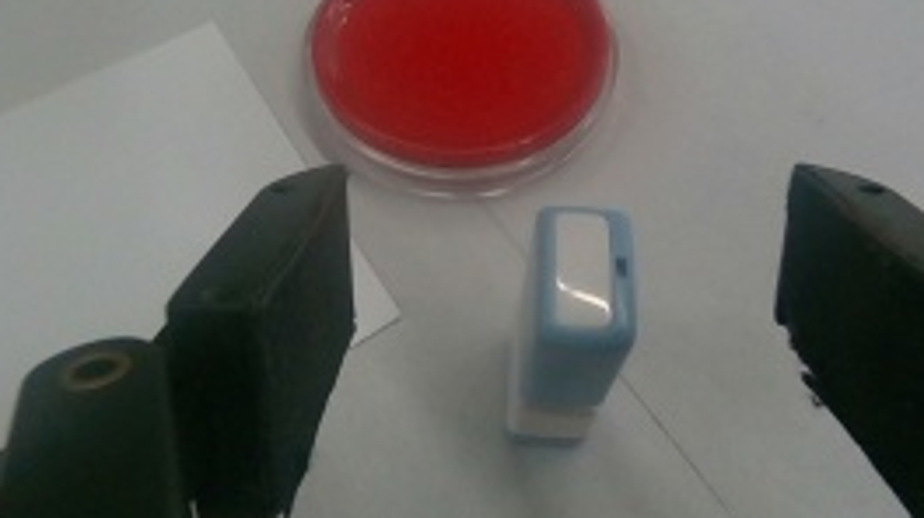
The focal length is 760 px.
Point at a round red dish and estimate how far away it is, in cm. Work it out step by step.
Position in the image: (460, 43)
Edge pixels: (313, 77), (607, 32)
Size in pixels = √((607 − 313)² + (77 − 32)²) = 297 px
Actual size ≈ 7.5 cm
Depth = focal length × actual size / size in pixels = 760 × 7.5 / 297 = 19.2 cm
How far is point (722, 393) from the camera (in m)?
0.162
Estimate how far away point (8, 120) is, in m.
0.196
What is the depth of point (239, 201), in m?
0.185
